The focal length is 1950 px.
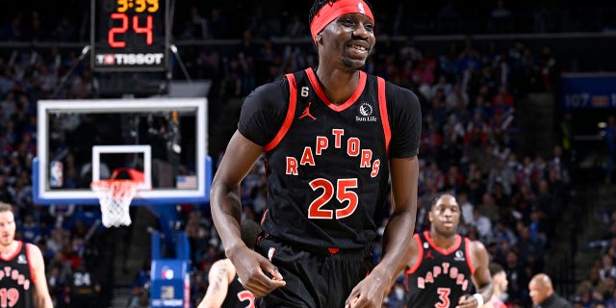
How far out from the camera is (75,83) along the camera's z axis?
38682 millimetres

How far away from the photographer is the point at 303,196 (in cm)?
739

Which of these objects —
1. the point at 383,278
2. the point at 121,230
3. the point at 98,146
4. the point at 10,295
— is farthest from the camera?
the point at 121,230

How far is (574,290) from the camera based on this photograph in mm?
31136

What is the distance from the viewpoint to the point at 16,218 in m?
34.2

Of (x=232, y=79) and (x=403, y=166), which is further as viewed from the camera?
(x=232, y=79)

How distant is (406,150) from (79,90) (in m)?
30.8

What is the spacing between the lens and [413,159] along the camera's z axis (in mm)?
7613

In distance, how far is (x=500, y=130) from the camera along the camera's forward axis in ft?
120

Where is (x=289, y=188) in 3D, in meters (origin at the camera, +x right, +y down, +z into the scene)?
(-0.07, 0.13, 7.43)

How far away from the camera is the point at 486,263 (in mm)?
17009

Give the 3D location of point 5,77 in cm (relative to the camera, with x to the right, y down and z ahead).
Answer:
(-631, -159, 4070)

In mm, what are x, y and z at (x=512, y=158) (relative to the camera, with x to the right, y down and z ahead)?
(3640, 77, 34760)

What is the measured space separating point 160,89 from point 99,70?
1.33m

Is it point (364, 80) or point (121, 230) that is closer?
point (364, 80)

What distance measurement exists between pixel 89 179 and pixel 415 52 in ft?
63.1

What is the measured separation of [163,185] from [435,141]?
14.8m

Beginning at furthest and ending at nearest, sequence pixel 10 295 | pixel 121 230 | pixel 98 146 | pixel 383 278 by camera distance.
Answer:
1. pixel 121 230
2. pixel 98 146
3. pixel 10 295
4. pixel 383 278

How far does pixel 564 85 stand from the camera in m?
41.5

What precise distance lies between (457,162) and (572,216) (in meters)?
2.74

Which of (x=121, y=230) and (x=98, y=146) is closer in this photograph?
(x=98, y=146)

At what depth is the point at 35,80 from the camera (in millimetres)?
40167

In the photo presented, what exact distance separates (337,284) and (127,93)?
16011 mm
